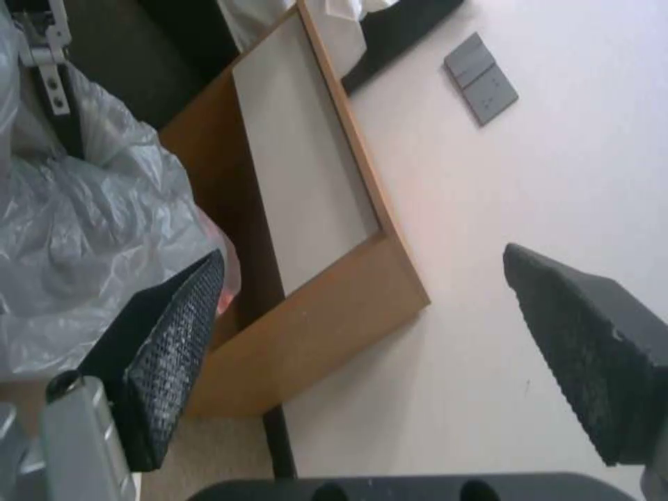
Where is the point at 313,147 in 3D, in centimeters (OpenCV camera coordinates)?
(-3.2, -11.7, 51.1)

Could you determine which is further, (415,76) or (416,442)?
(415,76)

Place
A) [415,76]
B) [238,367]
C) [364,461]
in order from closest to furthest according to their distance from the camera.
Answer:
[238,367]
[364,461]
[415,76]

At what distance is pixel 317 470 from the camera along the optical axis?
717 mm

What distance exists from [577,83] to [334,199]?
0.598 meters

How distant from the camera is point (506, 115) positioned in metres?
0.744

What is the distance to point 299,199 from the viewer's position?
49.5 centimetres

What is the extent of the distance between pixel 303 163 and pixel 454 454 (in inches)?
18.84

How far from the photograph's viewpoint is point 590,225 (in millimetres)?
632

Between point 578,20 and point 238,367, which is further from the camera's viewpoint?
point 578,20

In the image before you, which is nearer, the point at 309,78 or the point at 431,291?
the point at 309,78

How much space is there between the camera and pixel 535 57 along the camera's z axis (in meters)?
0.750

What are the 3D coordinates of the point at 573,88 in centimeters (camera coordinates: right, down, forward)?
(50.2, -25.7, 70.5)

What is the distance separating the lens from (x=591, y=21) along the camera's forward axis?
2.364 ft

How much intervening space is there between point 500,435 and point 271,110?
0.583 m

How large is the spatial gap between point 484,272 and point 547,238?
126 mm

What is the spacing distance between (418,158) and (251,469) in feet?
2.061

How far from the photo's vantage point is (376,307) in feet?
1.929

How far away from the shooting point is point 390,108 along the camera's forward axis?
2.810 feet

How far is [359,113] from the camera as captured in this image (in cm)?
88.1

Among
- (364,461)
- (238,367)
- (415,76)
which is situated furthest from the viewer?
(415,76)

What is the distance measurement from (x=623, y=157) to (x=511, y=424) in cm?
43.7

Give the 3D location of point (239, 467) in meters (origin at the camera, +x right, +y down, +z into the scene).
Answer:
(-0.187, 0.320, 0.663)
